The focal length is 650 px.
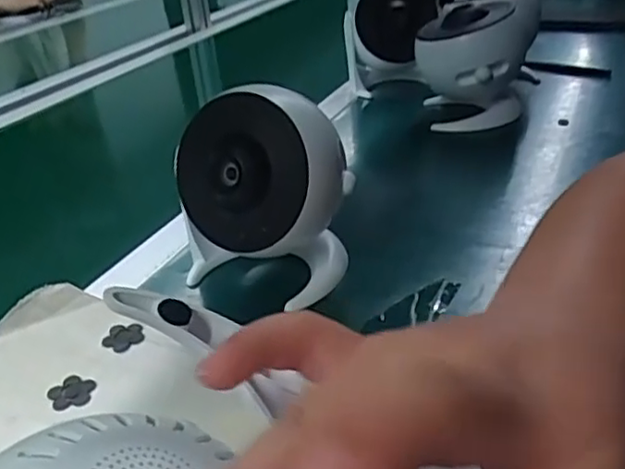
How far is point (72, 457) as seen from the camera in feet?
0.588

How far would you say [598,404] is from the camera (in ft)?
0.510

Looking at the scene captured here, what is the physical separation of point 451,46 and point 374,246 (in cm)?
29.0

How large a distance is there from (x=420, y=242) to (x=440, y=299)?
2.88 inches

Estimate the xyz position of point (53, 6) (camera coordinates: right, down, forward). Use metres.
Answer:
(-0.718, -0.631, 1.805)

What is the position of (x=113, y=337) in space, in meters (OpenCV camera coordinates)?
(-0.129, 0.067, 0.423)

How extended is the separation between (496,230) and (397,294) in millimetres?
117

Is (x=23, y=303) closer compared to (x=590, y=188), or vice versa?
(x=590, y=188)

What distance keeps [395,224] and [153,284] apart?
0.641ft

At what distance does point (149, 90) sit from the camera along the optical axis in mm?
1388

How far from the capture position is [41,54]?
2.087 meters

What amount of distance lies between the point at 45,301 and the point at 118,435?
0.294 m

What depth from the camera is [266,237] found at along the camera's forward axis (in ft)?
1.397

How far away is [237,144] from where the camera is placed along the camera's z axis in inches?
16.54

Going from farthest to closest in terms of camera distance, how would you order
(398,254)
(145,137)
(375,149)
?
(145,137) → (375,149) → (398,254)

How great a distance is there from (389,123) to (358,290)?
39.2 cm

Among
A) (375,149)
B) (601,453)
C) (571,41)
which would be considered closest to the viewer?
(601,453)

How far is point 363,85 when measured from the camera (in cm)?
86.6

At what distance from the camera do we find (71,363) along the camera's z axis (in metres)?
0.411

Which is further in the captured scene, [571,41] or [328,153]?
[571,41]

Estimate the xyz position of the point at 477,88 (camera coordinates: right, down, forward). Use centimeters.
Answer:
(17.1, -15.2, 67.7)

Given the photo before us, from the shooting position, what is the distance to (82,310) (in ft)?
1.472

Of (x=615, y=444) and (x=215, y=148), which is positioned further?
(x=215, y=148)
